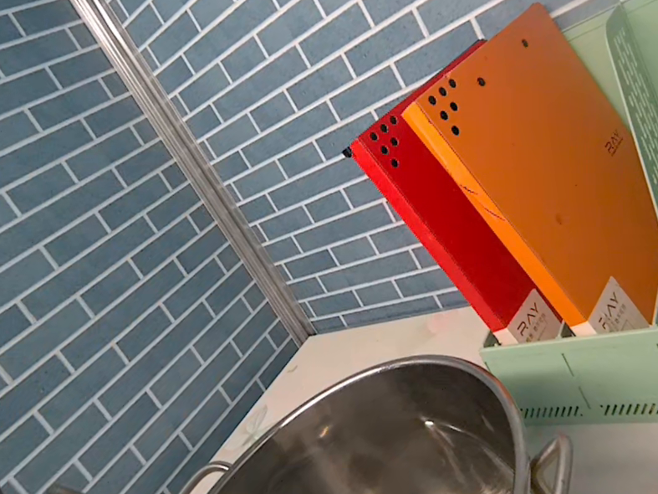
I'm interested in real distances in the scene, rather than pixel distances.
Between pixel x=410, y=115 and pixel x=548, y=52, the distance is 176 mm.
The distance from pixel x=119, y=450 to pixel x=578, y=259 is 706 mm.
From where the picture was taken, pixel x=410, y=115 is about 424 mm away.
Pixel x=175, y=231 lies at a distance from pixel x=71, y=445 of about 330 mm.
